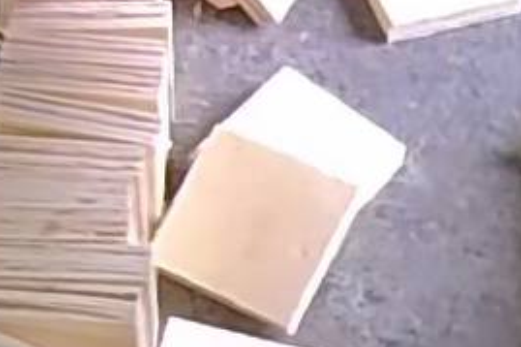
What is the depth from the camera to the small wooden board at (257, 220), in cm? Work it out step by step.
Edges: (176, 192), (329, 266)
True size across the view ≈ 7.5 cm
Size in the image = √((329 − 176)² + (266 − 192)²) = 170 px
Focal length ≈ 1210 px
Distance = focal length × true size / size in the image = 1210 × 7.5 / 170 = 53.4 cm
